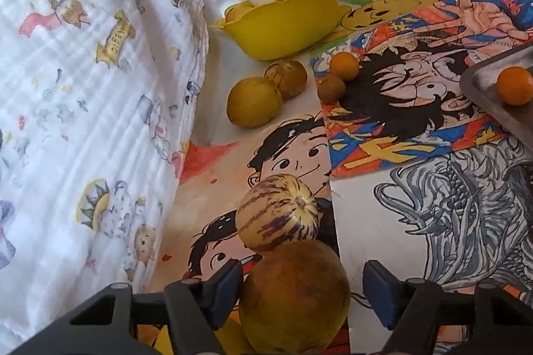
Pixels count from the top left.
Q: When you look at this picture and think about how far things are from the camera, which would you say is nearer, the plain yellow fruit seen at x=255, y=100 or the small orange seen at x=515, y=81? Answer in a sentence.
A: For the plain yellow fruit seen at x=255, y=100 versus the small orange seen at x=515, y=81, closer to the camera is the small orange.
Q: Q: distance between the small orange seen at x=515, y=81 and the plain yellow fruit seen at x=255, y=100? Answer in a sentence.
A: A straight line from the small orange seen at x=515, y=81 to the plain yellow fruit seen at x=255, y=100 would be 9.4 in long.
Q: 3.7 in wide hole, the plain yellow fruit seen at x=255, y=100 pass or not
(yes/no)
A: yes
